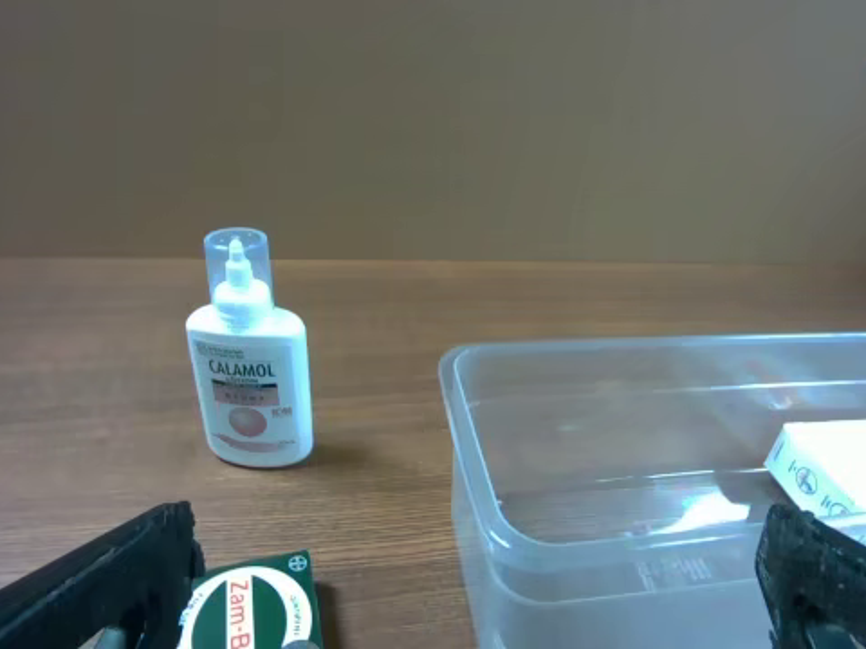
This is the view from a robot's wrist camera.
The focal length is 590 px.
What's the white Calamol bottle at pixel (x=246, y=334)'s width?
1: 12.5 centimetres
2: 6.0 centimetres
2

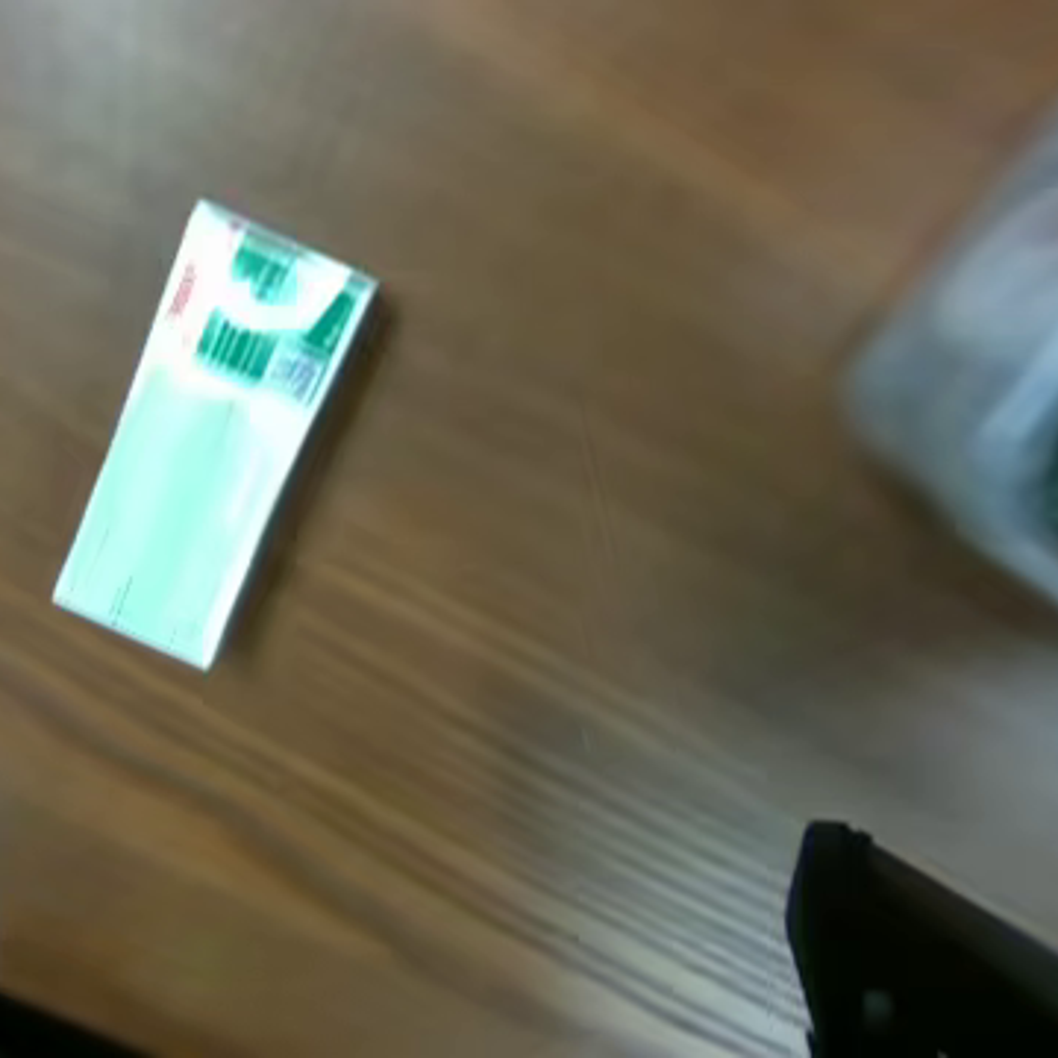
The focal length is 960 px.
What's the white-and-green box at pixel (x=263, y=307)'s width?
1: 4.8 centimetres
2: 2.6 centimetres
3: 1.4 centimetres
1

